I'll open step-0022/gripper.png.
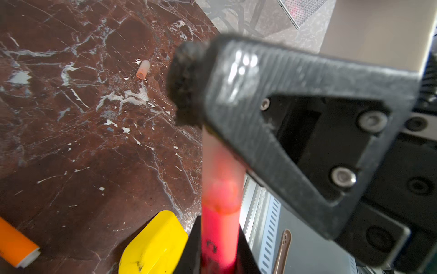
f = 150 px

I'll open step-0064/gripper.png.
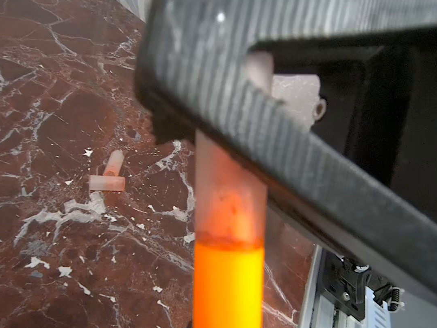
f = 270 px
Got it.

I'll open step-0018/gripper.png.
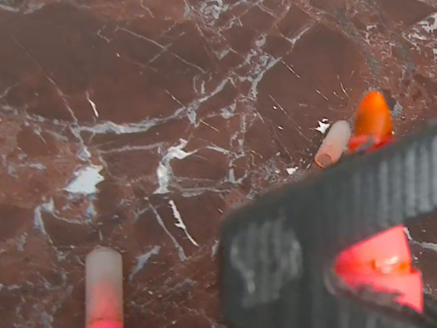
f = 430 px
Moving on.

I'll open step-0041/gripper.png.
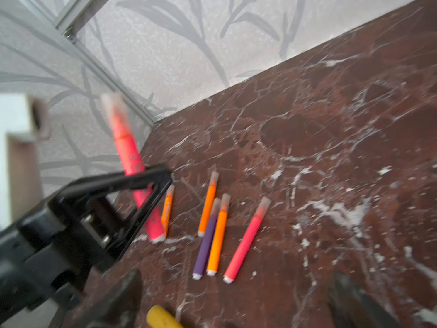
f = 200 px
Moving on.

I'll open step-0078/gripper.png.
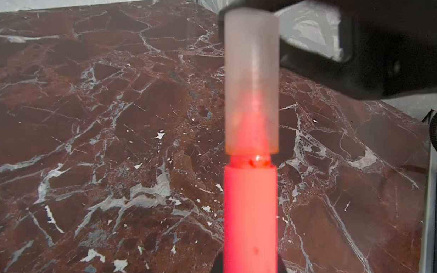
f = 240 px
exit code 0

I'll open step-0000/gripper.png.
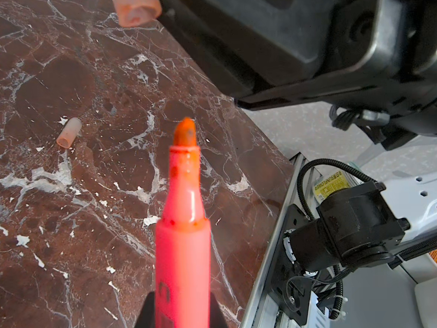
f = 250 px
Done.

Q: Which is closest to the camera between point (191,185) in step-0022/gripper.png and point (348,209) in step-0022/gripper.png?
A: Point (348,209) in step-0022/gripper.png.
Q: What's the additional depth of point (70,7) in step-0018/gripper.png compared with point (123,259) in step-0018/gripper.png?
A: 0.111 m.
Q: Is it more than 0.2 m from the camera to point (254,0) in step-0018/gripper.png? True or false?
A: True.
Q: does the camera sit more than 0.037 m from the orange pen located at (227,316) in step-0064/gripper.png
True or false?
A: True.
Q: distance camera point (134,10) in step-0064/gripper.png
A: 0.784 m.
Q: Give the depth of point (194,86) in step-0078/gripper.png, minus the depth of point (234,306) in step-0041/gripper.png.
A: 0.126 m.
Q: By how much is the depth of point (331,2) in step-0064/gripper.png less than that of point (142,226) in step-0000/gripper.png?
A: 0.233 m.
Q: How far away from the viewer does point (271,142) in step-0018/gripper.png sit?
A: 0.315 m.
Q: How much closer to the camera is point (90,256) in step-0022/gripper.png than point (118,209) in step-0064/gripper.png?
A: 0.138 m.
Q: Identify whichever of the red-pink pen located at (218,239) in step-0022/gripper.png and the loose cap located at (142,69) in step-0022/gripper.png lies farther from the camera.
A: The loose cap.
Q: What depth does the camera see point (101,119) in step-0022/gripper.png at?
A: 0.222 m.
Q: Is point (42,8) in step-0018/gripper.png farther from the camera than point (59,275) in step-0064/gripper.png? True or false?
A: True.
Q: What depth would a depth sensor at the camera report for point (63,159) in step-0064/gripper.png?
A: 0.314 m.
